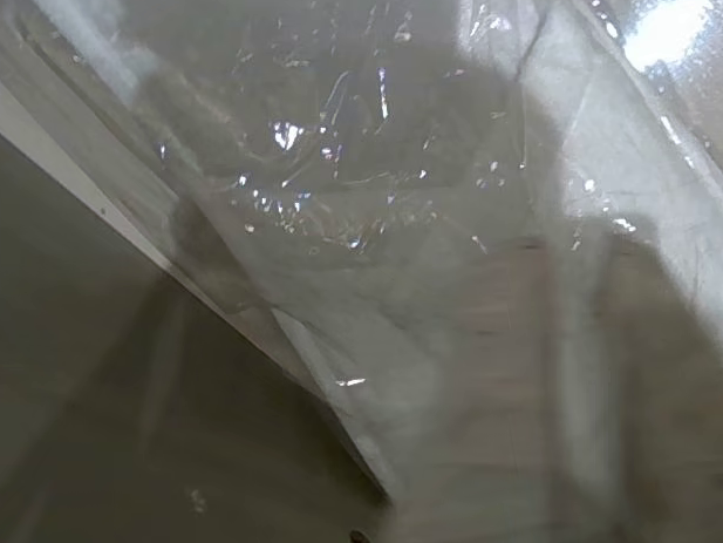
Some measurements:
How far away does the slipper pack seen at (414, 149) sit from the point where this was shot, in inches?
6.1

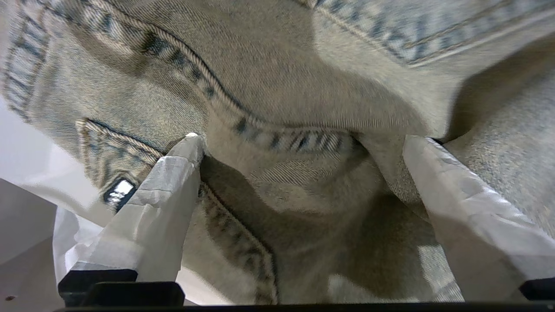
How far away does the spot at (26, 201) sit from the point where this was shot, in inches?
14.7

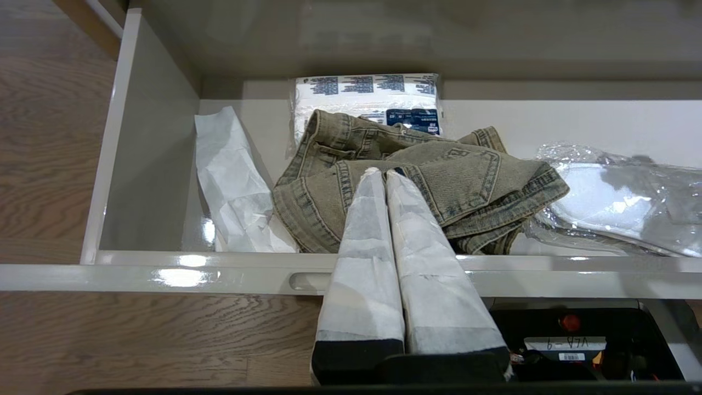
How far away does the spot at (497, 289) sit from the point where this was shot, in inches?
10.6

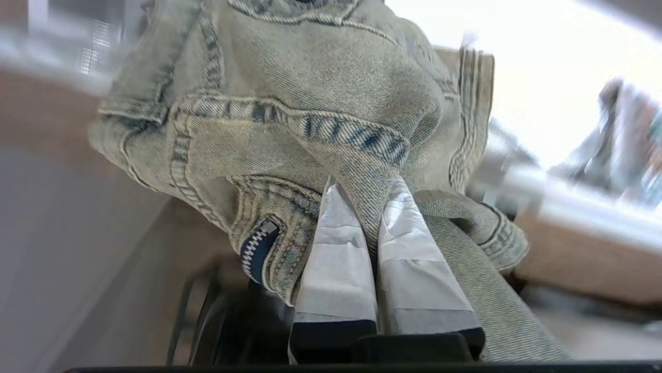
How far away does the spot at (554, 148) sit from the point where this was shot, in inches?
21.4

